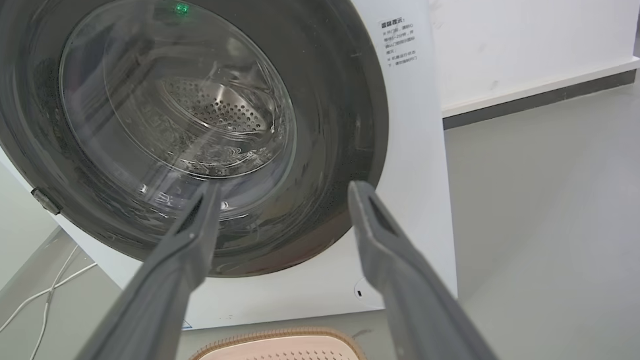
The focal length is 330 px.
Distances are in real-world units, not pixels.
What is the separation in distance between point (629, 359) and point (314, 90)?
58.5 centimetres

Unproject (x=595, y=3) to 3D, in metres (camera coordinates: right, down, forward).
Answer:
(0.682, -0.437, 0.848)

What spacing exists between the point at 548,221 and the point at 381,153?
0.536 m

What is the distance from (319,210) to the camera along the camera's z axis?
43.1 centimetres

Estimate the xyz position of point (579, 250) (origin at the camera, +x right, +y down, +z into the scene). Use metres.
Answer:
(0.470, 0.129, 0.642)

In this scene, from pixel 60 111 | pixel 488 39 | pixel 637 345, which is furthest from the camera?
pixel 488 39

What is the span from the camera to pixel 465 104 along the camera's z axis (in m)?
1.018

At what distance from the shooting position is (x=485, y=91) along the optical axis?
0.993 m

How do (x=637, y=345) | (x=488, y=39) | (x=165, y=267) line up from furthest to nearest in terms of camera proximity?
1. (x=488, y=39)
2. (x=637, y=345)
3. (x=165, y=267)

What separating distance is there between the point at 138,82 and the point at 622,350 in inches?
30.74

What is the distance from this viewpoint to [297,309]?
0.646m

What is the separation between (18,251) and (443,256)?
1.541 meters

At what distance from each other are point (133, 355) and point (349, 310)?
24.57 inches

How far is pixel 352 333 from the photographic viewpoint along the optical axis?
2.069 ft

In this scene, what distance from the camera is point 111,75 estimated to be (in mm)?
387

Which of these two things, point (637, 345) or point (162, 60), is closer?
point (162, 60)

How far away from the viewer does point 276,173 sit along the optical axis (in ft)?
1.471

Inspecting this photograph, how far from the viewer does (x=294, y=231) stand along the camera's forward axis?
1.497 feet

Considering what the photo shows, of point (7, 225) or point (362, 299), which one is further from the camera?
point (7, 225)

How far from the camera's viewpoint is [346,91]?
331 mm

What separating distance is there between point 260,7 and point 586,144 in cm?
88.8

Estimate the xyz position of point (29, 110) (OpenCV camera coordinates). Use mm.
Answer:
(-366, -88, 361)

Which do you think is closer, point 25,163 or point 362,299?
point 25,163
